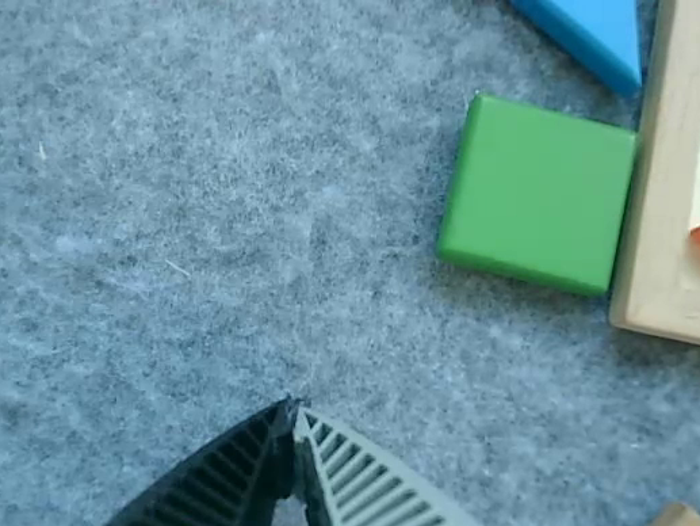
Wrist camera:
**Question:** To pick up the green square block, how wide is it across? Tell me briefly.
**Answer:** It measures about 3.6 cm.

